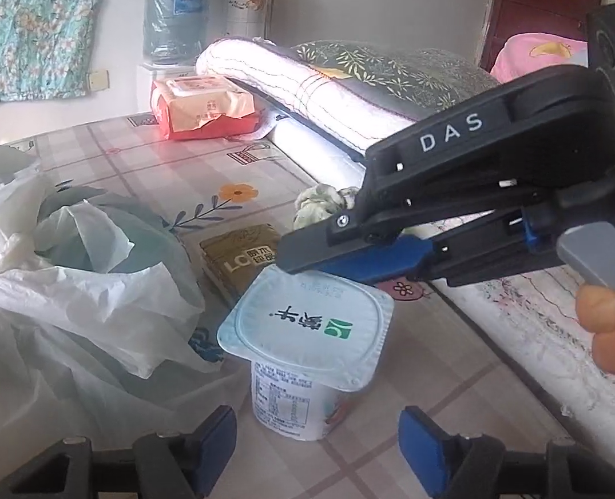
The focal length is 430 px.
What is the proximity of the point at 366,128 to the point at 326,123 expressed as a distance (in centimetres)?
5.3

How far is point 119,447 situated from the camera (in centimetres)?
14.2

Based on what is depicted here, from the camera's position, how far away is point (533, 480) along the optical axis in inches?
2.95

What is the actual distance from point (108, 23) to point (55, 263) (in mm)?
1826

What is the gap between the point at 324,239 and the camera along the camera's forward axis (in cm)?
17.3

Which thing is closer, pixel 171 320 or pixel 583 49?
pixel 171 320

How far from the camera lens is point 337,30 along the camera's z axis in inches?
78.07

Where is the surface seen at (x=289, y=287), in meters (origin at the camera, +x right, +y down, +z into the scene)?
(-0.007, 0.016, 0.176)

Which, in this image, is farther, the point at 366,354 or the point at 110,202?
the point at 110,202

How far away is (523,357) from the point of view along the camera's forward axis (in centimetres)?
24.8

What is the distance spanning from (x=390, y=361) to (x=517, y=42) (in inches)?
31.21

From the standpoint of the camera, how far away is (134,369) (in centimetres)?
15.3

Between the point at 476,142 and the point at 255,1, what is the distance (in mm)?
1861

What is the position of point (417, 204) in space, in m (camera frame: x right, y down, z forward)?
(0.037, -0.016, 0.142)

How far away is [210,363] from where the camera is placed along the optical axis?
0.18m

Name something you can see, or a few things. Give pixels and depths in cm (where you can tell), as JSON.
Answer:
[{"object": "checked tablecloth", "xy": [428, 399]}, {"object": "white yogurt cup", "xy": [307, 348], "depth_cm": 15.2}, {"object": "water jug", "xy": [174, 17]}, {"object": "rolled blanket", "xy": [330, 91], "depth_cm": 45.7}, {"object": "red-and-white tissue package", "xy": [205, 108], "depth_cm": 48.4}, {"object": "white plastic bag", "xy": [22, 291], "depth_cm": 13.0}]

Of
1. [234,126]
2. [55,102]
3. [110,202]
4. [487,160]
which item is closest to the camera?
[487,160]

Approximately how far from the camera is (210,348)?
210mm
